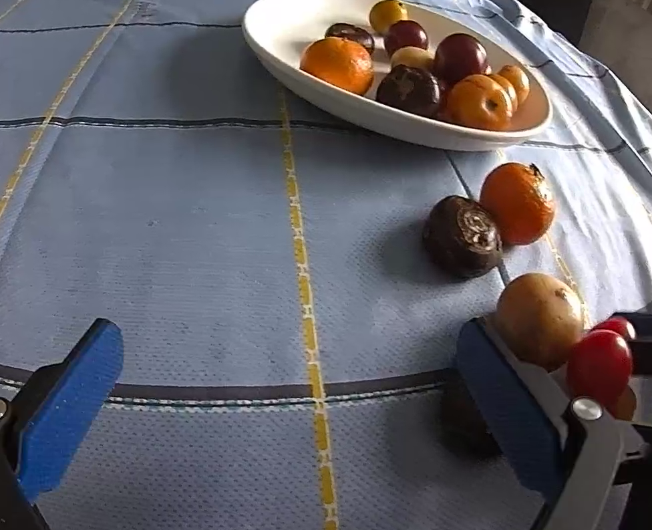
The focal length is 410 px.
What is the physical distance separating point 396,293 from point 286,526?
110 mm

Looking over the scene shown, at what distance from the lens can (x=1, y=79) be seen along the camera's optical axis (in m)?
0.223

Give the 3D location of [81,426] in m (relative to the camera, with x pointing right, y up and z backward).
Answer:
(-0.055, -0.040, -0.079)

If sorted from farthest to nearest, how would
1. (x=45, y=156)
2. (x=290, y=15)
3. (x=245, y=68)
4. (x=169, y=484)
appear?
(x=290, y=15) → (x=245, y=68) → (x=45, y=156) → (x=169, y=484)

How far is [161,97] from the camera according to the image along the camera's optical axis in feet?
0.791

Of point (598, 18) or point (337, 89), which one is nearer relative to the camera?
point (337, 89)

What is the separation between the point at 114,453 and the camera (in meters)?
0.120

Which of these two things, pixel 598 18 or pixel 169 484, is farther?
pixel 598 18

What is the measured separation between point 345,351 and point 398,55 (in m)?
0.221

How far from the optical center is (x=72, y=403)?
76mm

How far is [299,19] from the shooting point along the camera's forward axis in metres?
0.320

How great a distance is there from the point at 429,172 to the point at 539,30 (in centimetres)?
50.2

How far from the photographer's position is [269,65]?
9.14 inches

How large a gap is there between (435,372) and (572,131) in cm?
30.9

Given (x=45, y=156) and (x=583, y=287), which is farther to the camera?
(x=583, y=287)

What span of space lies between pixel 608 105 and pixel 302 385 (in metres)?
0.514

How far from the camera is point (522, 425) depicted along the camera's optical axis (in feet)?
0.261

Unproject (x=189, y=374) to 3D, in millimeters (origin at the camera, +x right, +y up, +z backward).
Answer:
(-50, -42, -145)

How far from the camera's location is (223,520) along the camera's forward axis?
115 mm

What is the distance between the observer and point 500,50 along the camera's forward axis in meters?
0.338

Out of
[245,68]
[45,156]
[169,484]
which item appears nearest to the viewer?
[169,484]

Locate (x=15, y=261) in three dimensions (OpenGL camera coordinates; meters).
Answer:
(-0.142, -0.003, -0.151)

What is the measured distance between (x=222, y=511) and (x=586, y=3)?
1868 millimetres
